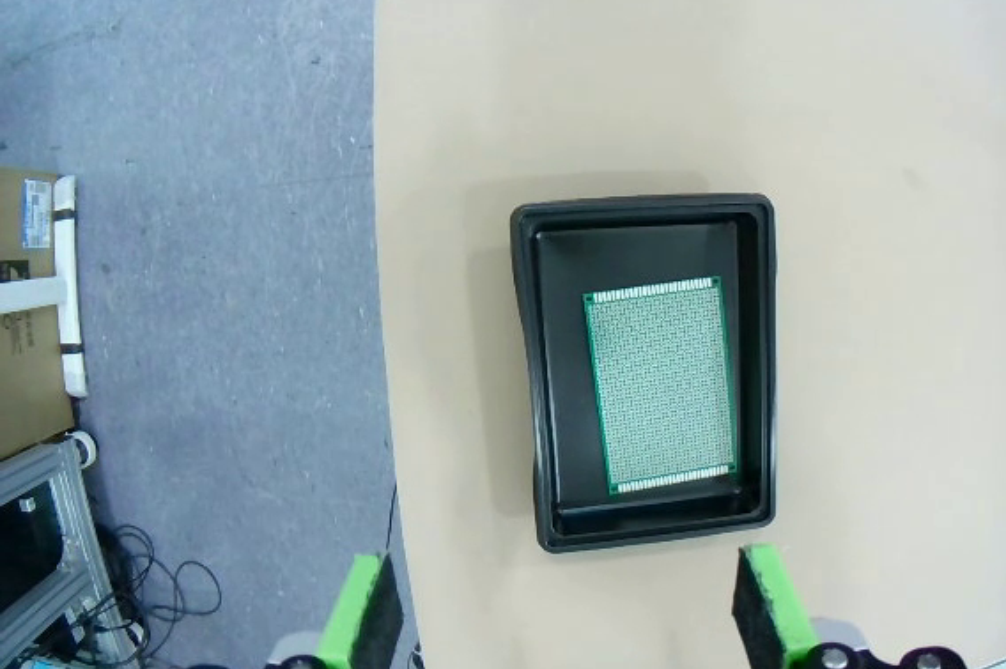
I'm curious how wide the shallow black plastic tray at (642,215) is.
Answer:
13.4 cm
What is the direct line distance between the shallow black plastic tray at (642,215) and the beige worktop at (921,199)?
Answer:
20.1 cm
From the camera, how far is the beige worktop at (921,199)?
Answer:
36.3 cm
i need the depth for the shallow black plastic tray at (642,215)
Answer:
31.8 cm
